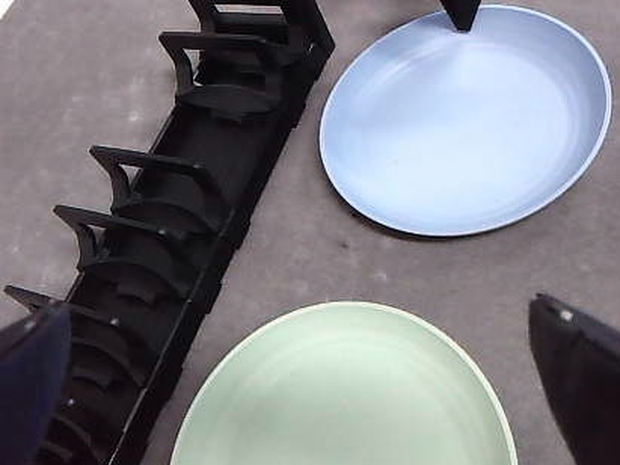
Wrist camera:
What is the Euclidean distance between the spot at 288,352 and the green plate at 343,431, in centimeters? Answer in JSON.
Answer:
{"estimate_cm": 5.9}
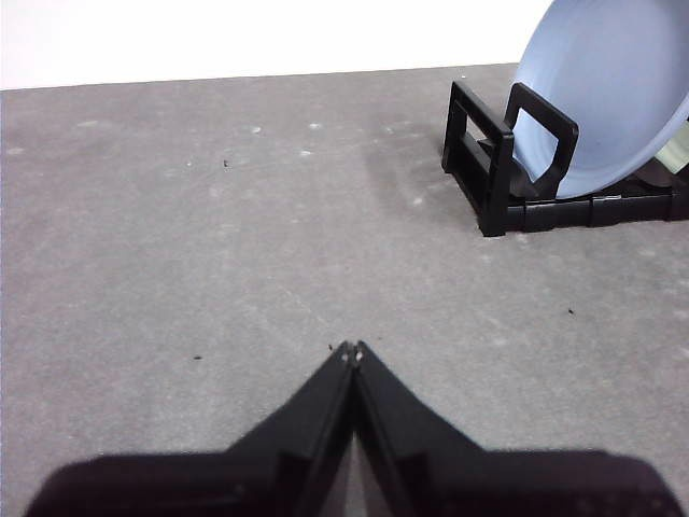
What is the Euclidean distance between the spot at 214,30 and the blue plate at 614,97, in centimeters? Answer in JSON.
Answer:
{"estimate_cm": 50.5}
